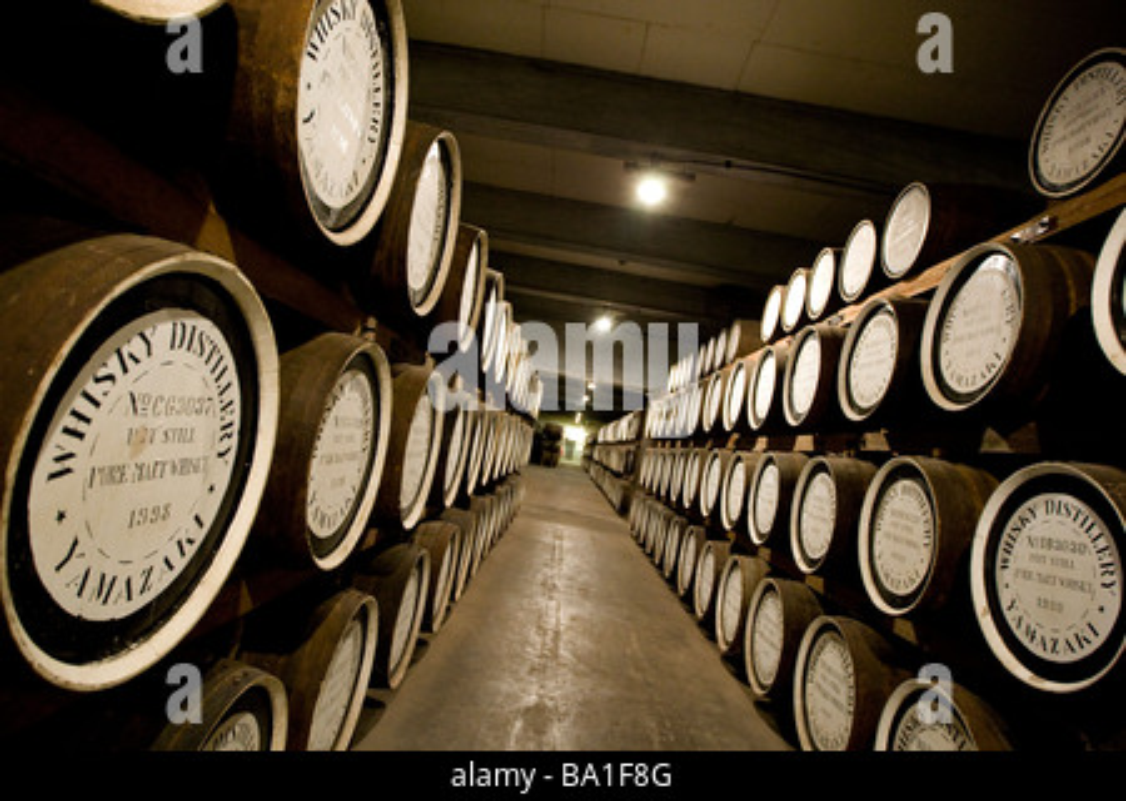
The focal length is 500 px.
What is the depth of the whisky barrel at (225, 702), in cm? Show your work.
Edge pixels: (155, 739), (287, 739)
Real size ≈ 31.1 cm
Size in pixels = 287 − 155 = 132 px
Depth = focal length × real size / size in pixels = 500 × 31.1 / 132 = 117.8 cm
